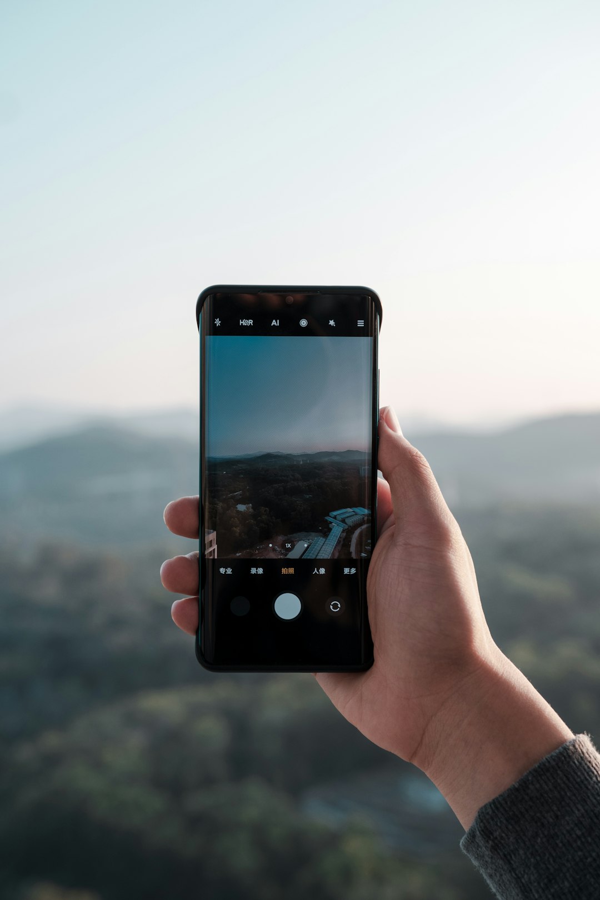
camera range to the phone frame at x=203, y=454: 305 mm
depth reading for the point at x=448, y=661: 276 mm
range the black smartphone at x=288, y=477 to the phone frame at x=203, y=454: 37 mm
